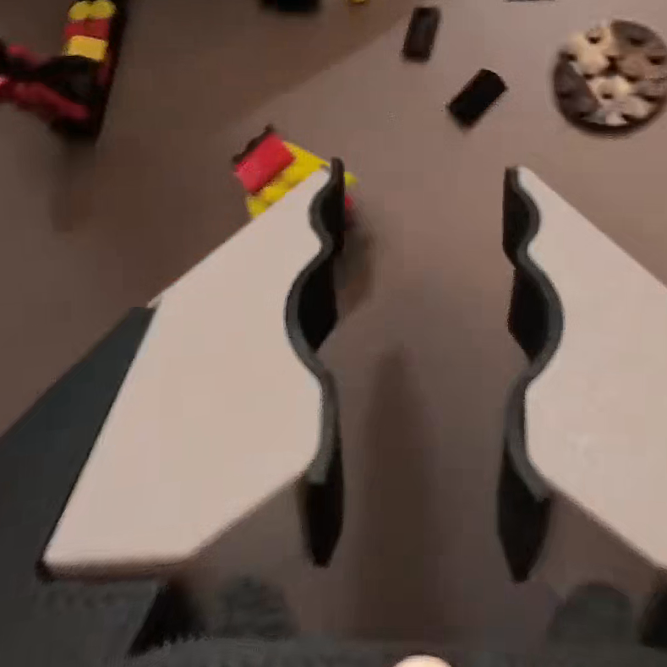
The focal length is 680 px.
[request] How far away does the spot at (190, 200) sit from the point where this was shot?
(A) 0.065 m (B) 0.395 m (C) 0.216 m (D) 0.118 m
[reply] (C)
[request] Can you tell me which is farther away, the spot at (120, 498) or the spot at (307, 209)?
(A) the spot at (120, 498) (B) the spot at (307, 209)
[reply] (B)
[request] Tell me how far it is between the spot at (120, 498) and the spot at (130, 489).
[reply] 0.001 m
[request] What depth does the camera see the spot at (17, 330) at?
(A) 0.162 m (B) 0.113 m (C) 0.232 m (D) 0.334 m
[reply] (C)
